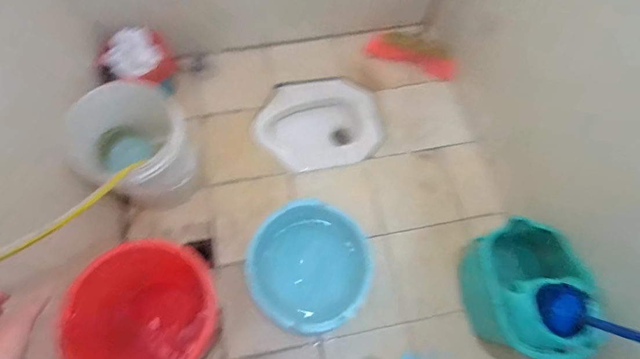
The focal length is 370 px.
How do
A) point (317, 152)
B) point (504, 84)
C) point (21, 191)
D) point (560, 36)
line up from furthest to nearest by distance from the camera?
point (317, 152) > point (504, 84) > point (560, 36) > point (21, 191)

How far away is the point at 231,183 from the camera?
1384 millimetres

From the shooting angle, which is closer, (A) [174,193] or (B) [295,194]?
(A) [174,193]

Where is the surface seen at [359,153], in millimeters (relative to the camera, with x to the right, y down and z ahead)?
(162, -108, 1502)

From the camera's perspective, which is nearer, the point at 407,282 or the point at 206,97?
the point at 407,282

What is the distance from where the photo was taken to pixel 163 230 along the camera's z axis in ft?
4.23

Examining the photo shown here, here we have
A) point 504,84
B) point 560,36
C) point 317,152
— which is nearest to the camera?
point 560,36

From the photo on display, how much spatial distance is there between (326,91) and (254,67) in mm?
372

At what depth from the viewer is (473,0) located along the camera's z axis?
4.513ft

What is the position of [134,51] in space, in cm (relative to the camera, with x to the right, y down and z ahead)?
(-67.5, -46.6, 134.3)

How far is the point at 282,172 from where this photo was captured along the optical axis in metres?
1.43

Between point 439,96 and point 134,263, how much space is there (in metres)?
1.26

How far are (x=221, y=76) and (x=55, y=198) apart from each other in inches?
30.94

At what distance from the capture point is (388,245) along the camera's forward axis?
54.25 inches

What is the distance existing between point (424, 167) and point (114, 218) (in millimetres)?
1063

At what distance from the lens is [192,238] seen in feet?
4.33

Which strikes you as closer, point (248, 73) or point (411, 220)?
point (411, 220)

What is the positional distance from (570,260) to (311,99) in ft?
3.43

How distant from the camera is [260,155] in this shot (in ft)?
4.63

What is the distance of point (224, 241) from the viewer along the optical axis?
1.35 metres

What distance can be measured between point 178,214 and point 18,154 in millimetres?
484

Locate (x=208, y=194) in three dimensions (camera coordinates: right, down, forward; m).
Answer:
(-0.407, 0.054, 1.352)

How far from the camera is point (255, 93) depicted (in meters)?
1.68
